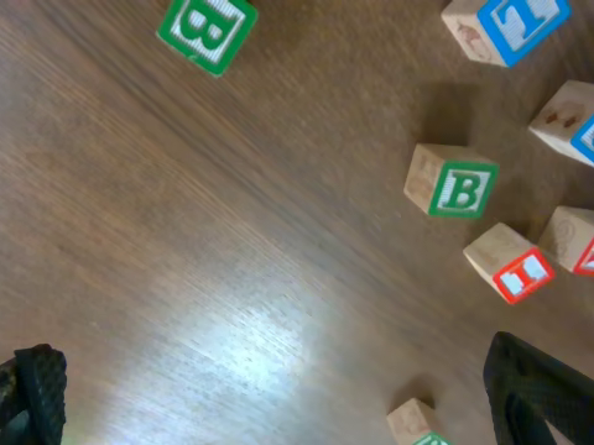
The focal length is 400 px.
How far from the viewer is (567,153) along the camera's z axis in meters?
0.23

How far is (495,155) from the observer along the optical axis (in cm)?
23.7

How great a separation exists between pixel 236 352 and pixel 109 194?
0.14 meters

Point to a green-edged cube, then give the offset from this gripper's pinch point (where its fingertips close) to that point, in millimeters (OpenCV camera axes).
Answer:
[418, 424], offset (102, 121, 220)

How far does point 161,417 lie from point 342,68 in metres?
0.27

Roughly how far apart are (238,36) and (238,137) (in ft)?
0.19

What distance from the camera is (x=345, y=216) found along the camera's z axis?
23.9cm

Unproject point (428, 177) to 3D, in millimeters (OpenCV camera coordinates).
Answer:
(66, -23, 211)

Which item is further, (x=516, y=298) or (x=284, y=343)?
(x=284, y=343)

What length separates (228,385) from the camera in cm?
28.8

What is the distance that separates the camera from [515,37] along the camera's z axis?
0.18 metres

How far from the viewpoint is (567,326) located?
315 millimetres

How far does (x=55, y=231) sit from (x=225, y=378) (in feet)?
0.50

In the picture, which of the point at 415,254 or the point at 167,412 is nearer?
the point at 415,254

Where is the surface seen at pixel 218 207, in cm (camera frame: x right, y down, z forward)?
(-4.4, -0.9, 22.2)

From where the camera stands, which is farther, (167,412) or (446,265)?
(167,412)

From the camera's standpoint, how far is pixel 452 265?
269mm

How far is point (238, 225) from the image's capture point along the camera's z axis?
230mm
